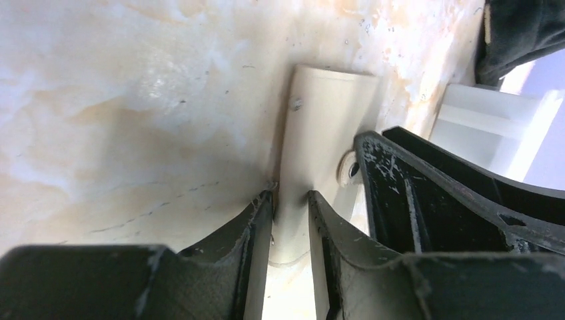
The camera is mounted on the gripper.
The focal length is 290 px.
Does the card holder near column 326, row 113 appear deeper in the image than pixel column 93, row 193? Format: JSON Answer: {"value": true}
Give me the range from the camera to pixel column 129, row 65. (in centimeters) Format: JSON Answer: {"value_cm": 8.7}
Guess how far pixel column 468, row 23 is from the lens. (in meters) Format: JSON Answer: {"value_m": 0.256}
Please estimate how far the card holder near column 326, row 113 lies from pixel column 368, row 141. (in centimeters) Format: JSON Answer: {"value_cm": 3.3}
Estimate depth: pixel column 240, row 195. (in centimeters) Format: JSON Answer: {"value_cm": 13.9}
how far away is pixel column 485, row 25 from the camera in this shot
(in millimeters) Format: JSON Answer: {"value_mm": 276}
